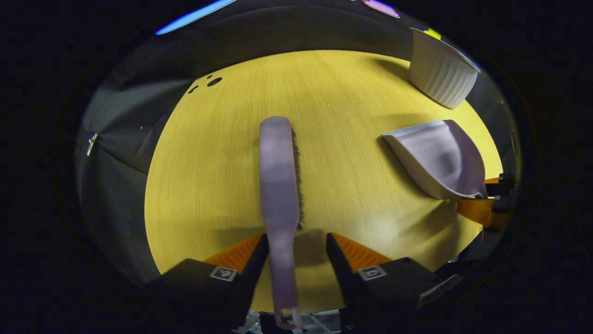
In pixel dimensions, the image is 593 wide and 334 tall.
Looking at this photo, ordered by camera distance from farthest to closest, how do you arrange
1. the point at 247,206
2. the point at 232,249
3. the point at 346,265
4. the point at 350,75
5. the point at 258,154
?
the point at 350,75, the point at 258,154, the point at 247,206, the point at 232,249, the point at 346,265

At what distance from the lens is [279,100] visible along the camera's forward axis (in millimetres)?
243

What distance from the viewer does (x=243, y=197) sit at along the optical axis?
0.580ft

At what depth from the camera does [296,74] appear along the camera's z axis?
281 millimetres

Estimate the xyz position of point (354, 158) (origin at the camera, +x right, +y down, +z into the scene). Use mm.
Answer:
(77, -16, 185)

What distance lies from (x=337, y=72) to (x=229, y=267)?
16.73 inches

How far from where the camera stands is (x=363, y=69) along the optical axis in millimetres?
280

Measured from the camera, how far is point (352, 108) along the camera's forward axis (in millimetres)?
221

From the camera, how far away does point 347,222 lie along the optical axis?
0.153 metres

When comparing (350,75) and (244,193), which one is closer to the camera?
(244,193)

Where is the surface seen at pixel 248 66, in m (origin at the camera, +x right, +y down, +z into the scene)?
(-0.151, -0.369, 0.340)

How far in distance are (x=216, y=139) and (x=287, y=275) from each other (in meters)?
0.241

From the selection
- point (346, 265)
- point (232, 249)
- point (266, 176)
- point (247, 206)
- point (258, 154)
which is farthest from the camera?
point (258, 154)

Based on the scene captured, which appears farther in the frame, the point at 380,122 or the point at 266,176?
the point at 380,122

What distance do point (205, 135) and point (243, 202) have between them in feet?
0.539

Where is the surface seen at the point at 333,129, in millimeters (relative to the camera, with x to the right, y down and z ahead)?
(56, -67, 206)

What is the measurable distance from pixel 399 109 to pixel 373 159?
156 millimetres

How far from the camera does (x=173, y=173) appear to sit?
20.4 cm

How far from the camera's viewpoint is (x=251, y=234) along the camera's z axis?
0.157 metres

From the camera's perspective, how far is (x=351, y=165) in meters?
0.181

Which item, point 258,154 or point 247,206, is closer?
point 247,206

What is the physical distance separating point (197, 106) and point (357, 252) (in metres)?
0.426

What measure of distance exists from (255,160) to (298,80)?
228mm
